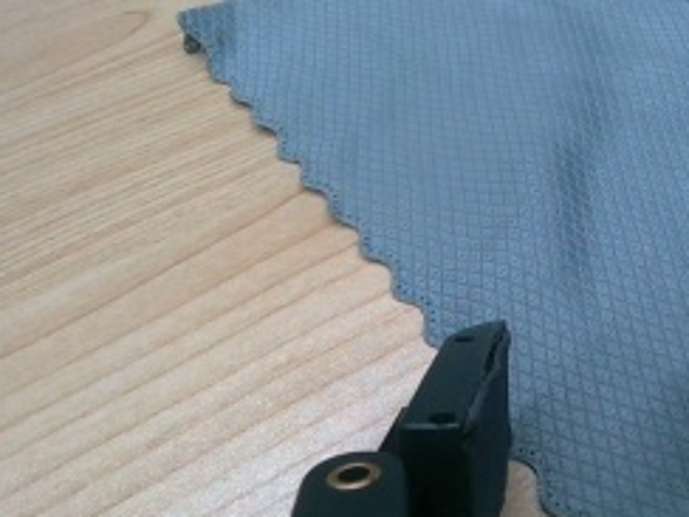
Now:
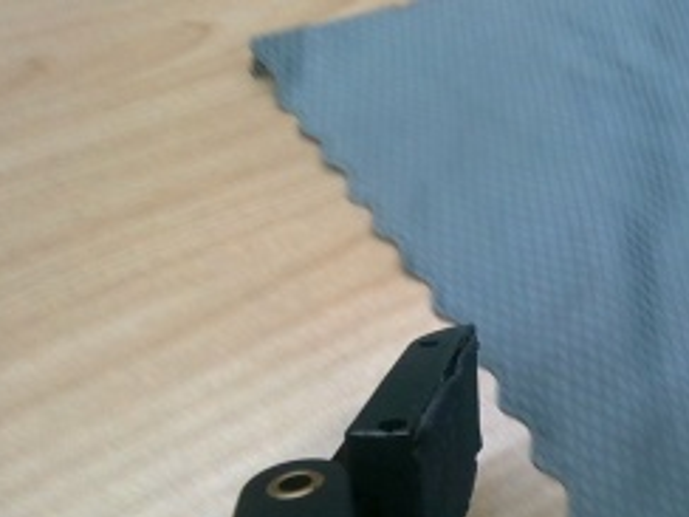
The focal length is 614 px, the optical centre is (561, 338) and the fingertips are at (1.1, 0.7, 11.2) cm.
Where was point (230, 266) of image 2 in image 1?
[163, 233]
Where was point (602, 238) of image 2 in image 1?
[533, 168]
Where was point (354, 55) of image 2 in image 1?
[286, 21]
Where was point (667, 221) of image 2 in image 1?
[602, 147]
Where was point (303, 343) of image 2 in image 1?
[233, 300]
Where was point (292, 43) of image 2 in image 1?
[223, 16]
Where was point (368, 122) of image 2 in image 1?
[299, 84]
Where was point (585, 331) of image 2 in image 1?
[513, 258]
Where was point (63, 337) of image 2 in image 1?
out of view
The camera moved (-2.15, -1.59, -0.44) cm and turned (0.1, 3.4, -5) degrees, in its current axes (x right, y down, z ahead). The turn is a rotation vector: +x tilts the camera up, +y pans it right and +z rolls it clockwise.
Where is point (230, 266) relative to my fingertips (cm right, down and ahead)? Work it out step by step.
Match in image 1: (163, 233)
Lens distortion: small
With the camera's turn undone = (163, 233) rotated by (-0.1, -3.4, 5) degrees = (121, 192)
Shift in x = 121 - 230 = -109 px
Pixels from centre = 121 - 561 = -440 px
Depth = (focal length * move right - pixels from centre * move ahead) / shift = (614 * (-2.15) - (-440) * (-0.44)) / (-109) = (-1320.1 - 193.6) / (-109) = -1513.7 / (-109) = 13.9 cm
Right of the camera = (x - centre x) * depth / focal length = (230 - 561) * 13.9 / 614 = -7.5 cm
Down from the camera = (y - centre y) * depth / focal length = (266 - 338) * 13.9 / 614 = -1.6 cm
From the fingertips = (right, down, depth) - fingertips = (-7.5, -1.6, 13.9) - (1.1, 0.7, 11.2) = (-8.6, -2.3, 2.7) cm
Between the fingers? no
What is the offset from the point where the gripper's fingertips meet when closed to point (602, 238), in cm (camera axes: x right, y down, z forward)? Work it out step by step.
Match in image 1: (533, 168)
Lens distortion: small
With the camera's turn undone = (533, 168) rotated by (-0.1, -3.4, 5) degrees = (511, 165)
Shift in x = 511 - 602 = -91 px
Pixels from centre = 511 - 561 = -50 px
Depth = (focal length * move right - pixels from centre * move ahead) / shift = (614 * (-2.15) - (-50) * (-0.44)) / (-91) = (-1320.1 - 22) / (-91) = -1342.1 / (-91) = 14.7 cm
Right of the camera = (x - centre x) * depth / focal length = (602 - 561) * 14.7 / 614 = 1.0 cm
Down from the camera = (y - centre y) * depth / focal length = (238 - 338) * 14.7 / 614 = -2.4 cm
From the fingertips = (right, down, depth) - fingertips = (1.0, -2.4, 14.7) - (1.1, 0.7, 11.2) = (-0.1, -3.1, 3.5) cm
Between the fingers? no
